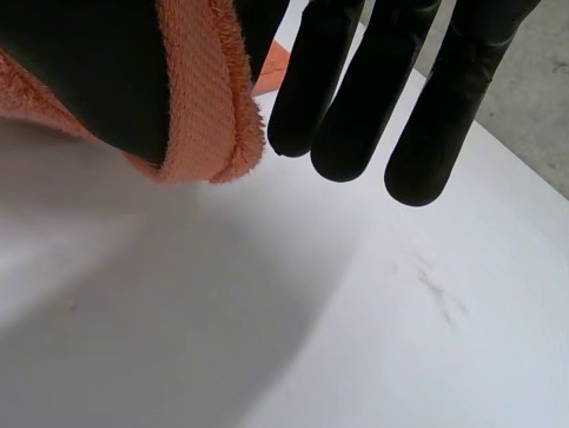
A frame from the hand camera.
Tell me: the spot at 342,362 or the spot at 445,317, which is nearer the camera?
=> The spot at 342,362, by the look of it.
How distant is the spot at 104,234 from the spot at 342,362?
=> Looks like 11.2 centimeters.
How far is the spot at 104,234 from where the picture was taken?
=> 17.8 centimeters, roughly.
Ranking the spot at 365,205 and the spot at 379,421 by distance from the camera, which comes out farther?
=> The spot at 365,205 is further.
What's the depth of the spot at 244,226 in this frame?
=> Somewhere near 22.3 centimeters.
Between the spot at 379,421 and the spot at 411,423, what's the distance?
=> 1.8 centimeters or so.
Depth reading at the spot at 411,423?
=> Roughly 20.1 centimeters.
